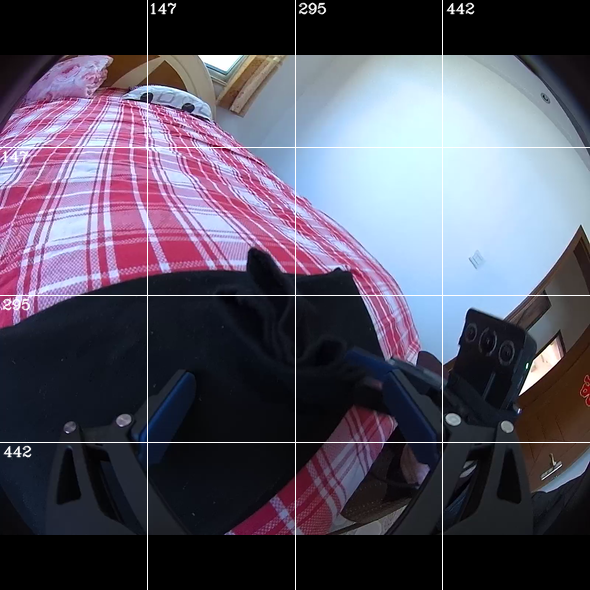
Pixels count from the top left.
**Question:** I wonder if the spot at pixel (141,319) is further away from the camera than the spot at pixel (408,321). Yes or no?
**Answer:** no

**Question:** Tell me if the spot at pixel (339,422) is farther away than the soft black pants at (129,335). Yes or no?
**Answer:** yes

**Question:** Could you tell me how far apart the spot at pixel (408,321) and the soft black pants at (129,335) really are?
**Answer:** 58.7 cm

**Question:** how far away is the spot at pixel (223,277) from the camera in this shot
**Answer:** 16.6 cm

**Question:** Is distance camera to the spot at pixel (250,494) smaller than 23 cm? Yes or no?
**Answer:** yes

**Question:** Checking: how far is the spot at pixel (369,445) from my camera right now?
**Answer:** 20.9 cm

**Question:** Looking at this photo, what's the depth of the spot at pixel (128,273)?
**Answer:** 13.5 cm

